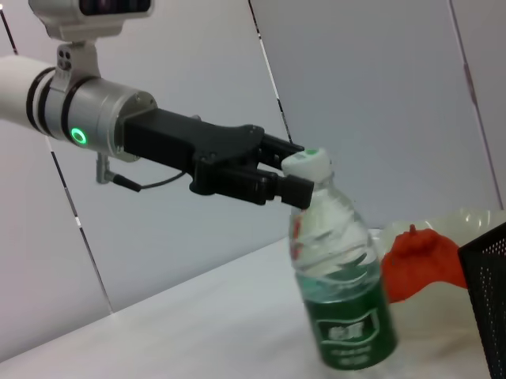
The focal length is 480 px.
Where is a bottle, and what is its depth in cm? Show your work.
Position in the image: (333, 250)
Endpoints: (296, 273), (375, 248)
Size in pixels = sqrt((375 - 296)^2 + (273 - 248)^2) = 83 px
Physical size: about 6.1 cm
Distance from the camera = focal length * physical size / size in pixels = 480 * 6.1 / 83 = 35.3 cm
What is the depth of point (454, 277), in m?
0.43
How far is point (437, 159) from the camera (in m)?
0.63
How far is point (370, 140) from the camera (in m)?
0.72
